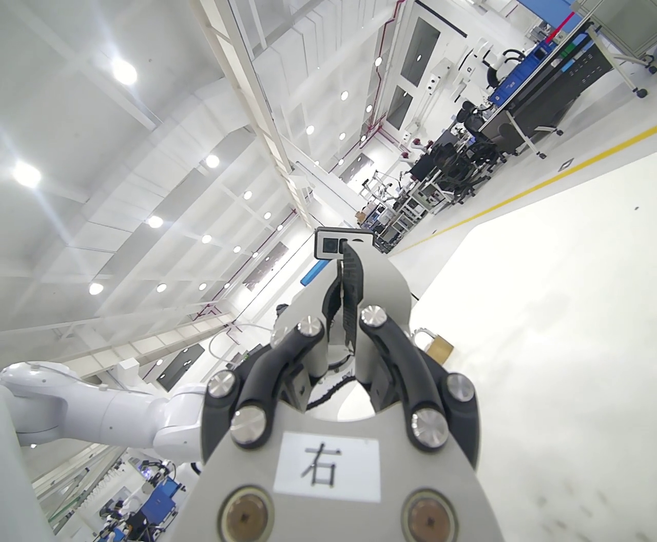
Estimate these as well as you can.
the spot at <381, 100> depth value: 6.35 metres
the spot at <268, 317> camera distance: 6.72 metres
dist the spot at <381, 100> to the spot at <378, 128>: 0.66 metres
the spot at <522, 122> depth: 2.53 metres
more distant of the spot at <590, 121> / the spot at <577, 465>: the spot at <590, 121>
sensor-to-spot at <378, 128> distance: 6.67 metres
